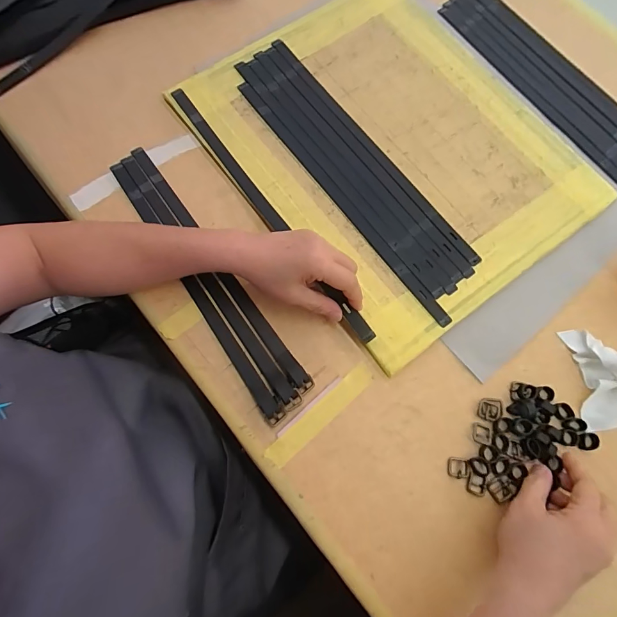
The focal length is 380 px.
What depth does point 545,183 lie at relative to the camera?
496 millimetres

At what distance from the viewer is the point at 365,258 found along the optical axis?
44.7cm

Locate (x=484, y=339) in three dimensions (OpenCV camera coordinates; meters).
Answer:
(0.201, 0.035, 0.432)

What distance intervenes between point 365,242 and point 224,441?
0.302m

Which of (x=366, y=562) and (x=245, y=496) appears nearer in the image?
(x=366, y=562)

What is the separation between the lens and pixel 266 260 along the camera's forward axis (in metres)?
0.366

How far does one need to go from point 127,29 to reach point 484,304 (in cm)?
60.1

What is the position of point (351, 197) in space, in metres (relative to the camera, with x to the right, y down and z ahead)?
(0.052, -0.137, 0.465)

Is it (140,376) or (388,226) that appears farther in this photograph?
(388,226)

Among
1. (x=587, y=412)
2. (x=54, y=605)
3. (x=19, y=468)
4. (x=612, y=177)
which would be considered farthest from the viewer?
(x=612, y=177)

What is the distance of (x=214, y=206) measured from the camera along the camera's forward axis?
45.6 cm

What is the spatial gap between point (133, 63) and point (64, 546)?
55.1 cm

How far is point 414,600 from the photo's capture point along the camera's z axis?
0.355 metres

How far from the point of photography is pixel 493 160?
1.639 ft

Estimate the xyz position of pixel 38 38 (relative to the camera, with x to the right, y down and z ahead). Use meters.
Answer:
(-0.364, -0.364, 0.509)

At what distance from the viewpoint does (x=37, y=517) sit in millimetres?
226

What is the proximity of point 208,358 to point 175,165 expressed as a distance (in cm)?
24.5

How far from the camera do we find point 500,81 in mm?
537

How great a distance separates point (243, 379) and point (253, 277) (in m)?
0.110

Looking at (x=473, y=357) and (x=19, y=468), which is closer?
(x=19, y=468)

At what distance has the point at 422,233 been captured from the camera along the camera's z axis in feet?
1.503

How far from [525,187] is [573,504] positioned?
0.371 meters

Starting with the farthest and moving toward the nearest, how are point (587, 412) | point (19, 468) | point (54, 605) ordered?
point (587, 412) > point (19, 468) > point (54, 605)
